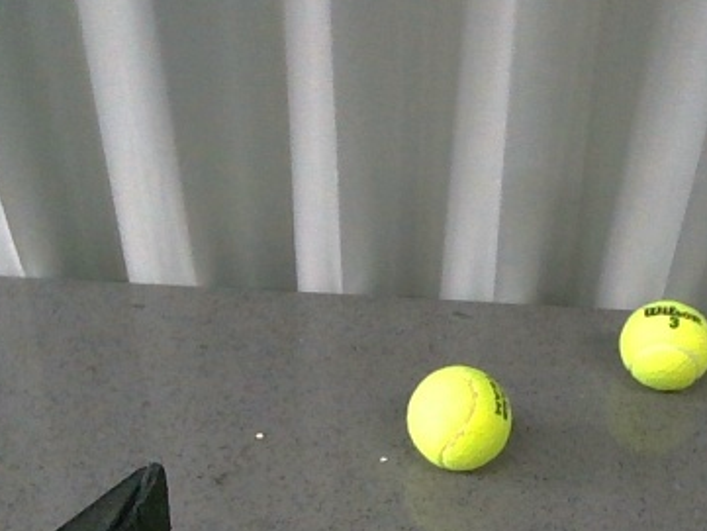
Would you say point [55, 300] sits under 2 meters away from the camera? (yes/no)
Yes.
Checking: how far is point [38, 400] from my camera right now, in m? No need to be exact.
Roughly 0.56 meters from the viewpoint.
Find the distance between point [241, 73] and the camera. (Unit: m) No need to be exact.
Maybe 0.66 meters.
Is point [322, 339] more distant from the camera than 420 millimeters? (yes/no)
Yes.
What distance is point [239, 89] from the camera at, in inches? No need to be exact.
That's 26 inches.
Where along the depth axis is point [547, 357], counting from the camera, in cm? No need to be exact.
63 centimeters or so.
